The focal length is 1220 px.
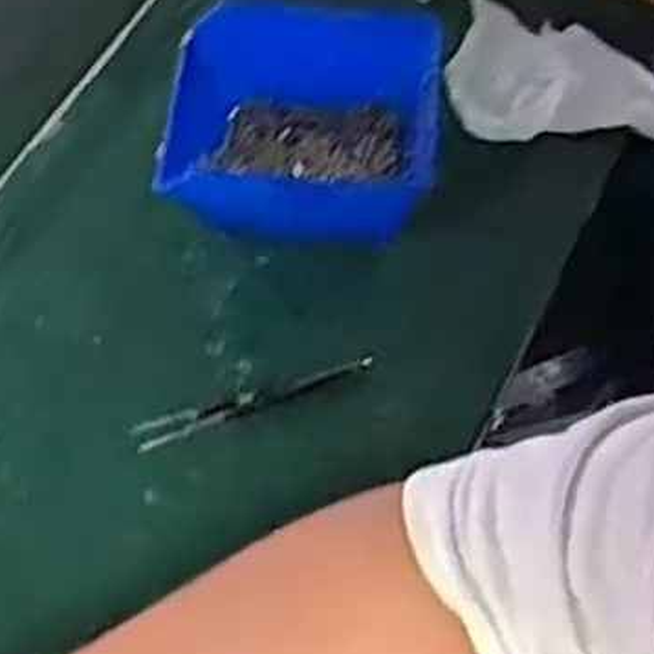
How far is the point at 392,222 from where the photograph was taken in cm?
74.3

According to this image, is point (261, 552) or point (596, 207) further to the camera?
point (596, 207)

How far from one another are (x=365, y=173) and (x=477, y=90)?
77mm

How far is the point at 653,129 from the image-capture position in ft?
2.267

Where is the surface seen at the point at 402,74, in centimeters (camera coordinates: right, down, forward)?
(4.2, -14.1, 68.6)

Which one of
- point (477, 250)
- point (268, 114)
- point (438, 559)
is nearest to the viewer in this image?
point (438, 559)

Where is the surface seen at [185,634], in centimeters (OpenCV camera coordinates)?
(-5.2, 11.4, 44.7)

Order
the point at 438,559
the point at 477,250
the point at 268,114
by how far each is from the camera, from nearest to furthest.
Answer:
1. the point at 438,559
2. the point at 268,114
3. the point at 477,250

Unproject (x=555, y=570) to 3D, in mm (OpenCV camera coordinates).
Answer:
(77, 82, 412)

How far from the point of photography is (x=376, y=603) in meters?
0.453

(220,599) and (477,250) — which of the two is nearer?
(220,599)

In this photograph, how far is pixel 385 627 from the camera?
0.450 metres

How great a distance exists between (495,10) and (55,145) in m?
0.263

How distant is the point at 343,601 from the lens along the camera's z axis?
0.453 m

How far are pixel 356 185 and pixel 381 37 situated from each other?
8.5 cm

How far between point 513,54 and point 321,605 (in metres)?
0.378

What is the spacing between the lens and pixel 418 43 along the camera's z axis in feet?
2.316

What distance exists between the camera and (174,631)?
44.8 centimetres

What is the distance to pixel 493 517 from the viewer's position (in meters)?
0.438

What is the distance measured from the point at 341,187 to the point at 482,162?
0.082 metres

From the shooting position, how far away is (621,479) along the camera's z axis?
0.412 meters

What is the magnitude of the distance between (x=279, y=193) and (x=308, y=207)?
0.022 m

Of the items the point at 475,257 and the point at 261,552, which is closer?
the point at 261,552
